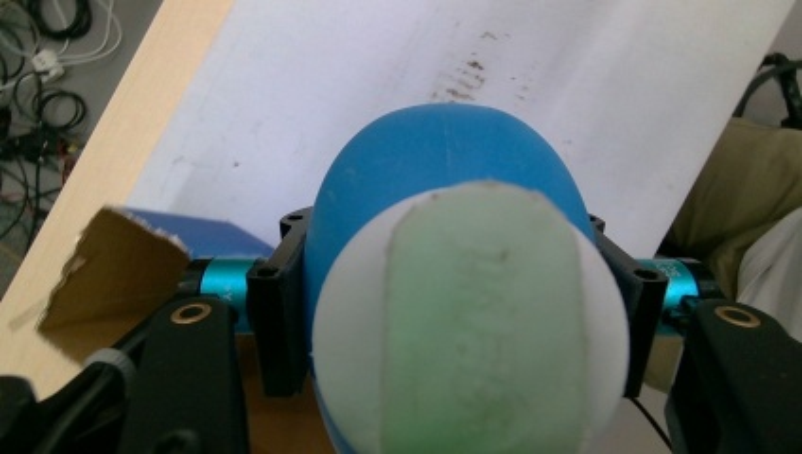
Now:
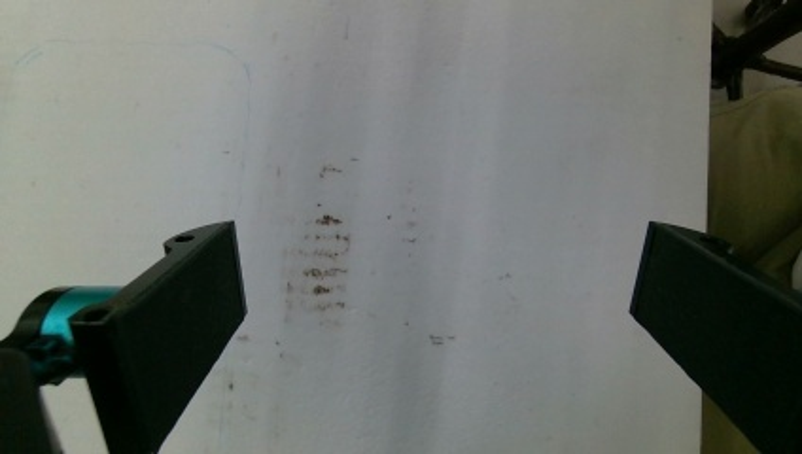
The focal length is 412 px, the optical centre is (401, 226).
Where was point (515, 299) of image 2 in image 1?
[566, 156]
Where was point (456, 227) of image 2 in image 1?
[550, 101]
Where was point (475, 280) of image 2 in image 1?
[548, 136]
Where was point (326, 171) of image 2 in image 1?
[486, 35]
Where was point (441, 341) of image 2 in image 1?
hidden
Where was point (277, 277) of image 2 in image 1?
[430, 86]
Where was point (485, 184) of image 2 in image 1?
[579, 82]
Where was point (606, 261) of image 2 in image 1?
[630, 157]
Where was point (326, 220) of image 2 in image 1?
[474, 64]
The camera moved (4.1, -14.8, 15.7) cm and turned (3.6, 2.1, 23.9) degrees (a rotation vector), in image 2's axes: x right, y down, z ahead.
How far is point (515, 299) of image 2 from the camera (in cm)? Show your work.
In image 1: (566, 156)
Lens distortion: small
Without the rotation = (566, 156) rotated by (-3.6, -2.1, -23.9) degrees = (511, 126)
Disparity in y = 126 - 299 = -173 px
Pixels from centre = 126 - 226 = -100 px
Depth = (focal length × move down - pixels from centre × move ahead) / disparity = (412 × (-14.8) - (-100) × 15.7) / (-173) = (-6097.6 - (-1570)) / (-173) = -4527.6 / (-173) = 26.2 cm
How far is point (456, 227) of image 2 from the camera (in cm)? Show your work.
In image 1: (550, 101)
Lens distortion: small
Without the rotation = (550, 101) rotated by (-3.6, -2.1, -23.9) degrees = (475, 84)
Disparity in y = 84 - 227 = -143 px
Pixels from centre = 84 - 226 = -142 px
Depth = (focal length × move down - pixels from centre × move ahead) / disparity = (412 × (-14.8) - (-142) × 15.7) / (-143) = (-6097.6 - (-2229.4)) / (-143) = -3868.2 / (-143) = 27.1 cm
